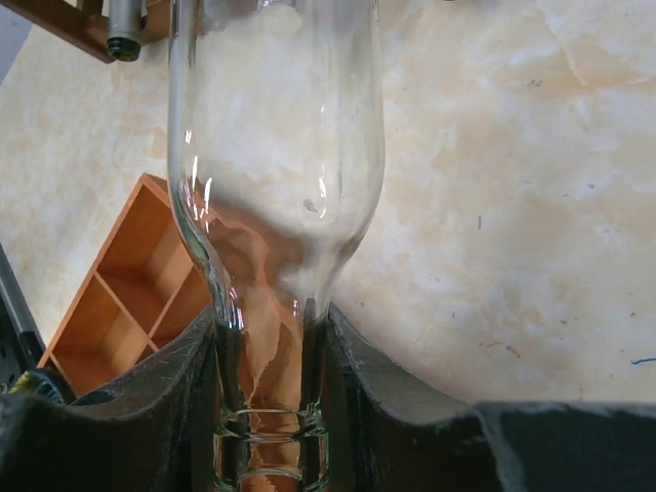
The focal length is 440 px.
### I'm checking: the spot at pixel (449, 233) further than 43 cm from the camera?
No.

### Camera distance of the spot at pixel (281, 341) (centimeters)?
10.8 cm.

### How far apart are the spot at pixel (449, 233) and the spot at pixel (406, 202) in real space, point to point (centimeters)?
3.3 cm.

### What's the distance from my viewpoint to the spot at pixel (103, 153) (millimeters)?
429 mm.

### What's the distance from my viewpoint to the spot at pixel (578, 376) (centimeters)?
23.1 cm.

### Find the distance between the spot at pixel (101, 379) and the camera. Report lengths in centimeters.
35.6 cm.

